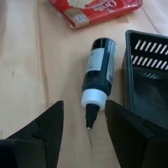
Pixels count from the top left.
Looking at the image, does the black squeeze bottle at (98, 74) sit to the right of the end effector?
yes
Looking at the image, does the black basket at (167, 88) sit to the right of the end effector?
yes
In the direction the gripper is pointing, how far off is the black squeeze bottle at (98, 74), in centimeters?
around 7.0 cm
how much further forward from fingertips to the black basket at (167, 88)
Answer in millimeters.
around 99 mm
